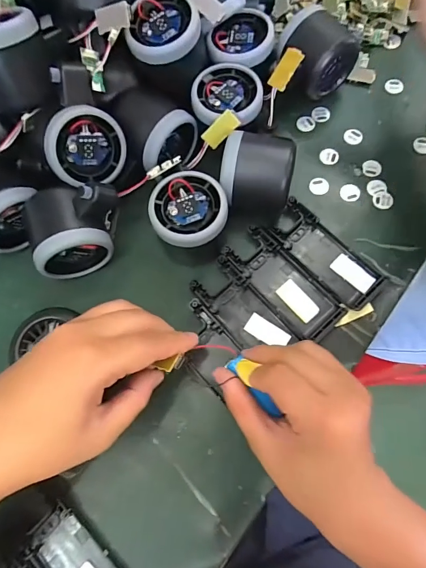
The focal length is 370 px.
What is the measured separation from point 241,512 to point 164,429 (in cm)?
7.6

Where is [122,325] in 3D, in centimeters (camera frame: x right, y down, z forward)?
(-5.0, 2.3, 20.3)

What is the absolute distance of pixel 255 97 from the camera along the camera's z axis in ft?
0.979

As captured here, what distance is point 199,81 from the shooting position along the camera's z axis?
306 mm

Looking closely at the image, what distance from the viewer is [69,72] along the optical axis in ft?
0.870

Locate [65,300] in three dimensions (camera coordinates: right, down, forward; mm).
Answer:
(-124, 14, 313)

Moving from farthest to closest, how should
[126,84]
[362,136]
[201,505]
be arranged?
[362,136] → [126,84] → [201,505]

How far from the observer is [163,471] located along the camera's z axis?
269 mm

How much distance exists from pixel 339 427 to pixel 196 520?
13.4 centimetres

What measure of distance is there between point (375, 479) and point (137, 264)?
236 mm

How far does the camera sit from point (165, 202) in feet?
0.910

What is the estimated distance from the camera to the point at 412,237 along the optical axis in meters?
0.313

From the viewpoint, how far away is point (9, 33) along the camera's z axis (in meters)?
0.250

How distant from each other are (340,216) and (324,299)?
81 millimetres

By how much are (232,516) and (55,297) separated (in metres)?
0.215

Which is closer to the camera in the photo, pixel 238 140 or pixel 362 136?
pixel 238 140

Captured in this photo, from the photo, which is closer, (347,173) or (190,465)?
(190,465)

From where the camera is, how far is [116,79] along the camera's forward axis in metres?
0.311

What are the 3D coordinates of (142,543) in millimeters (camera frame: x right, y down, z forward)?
(-48, 179, 255)

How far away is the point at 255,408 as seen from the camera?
9.18 inches

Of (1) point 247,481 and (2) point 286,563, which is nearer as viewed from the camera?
(1) point 247,481

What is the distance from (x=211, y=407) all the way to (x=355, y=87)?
325 mm

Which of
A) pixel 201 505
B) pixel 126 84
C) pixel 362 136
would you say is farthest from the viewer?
pixel 362 136
